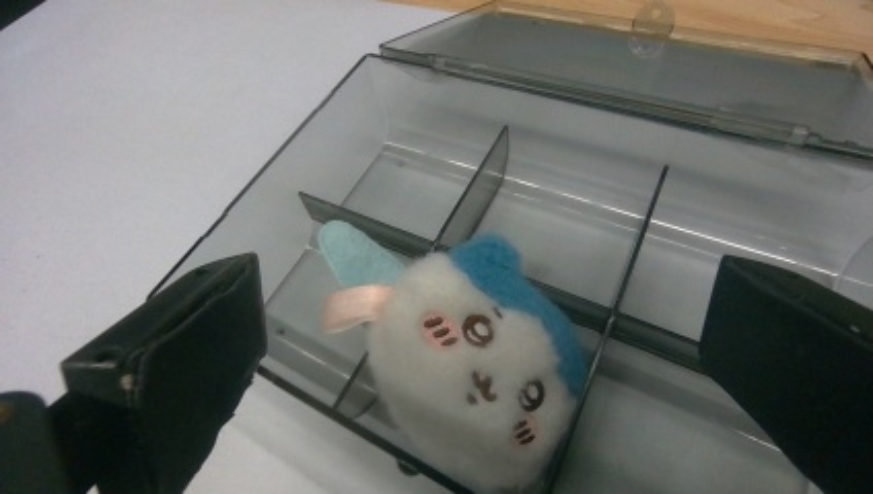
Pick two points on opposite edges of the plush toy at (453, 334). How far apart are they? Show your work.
Physical size ≈ 4.8 cm
Edge pixels: (379, 390), (526, 280)
Apparent size = √((526 − 379)² + (390 − 280)²) = 184 px
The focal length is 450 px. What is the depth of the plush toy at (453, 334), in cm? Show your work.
Distance = focal length × physical size / apparent size = 450 × 4.8 / 184 = 11.7 cm
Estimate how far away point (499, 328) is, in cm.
11.3
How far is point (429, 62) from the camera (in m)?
0.173
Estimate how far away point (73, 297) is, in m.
0.193
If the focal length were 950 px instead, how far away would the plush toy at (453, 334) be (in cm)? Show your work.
Distance = focal length × physical size / apparent size = 950 × 4.8 / 184 = 24.8 cm
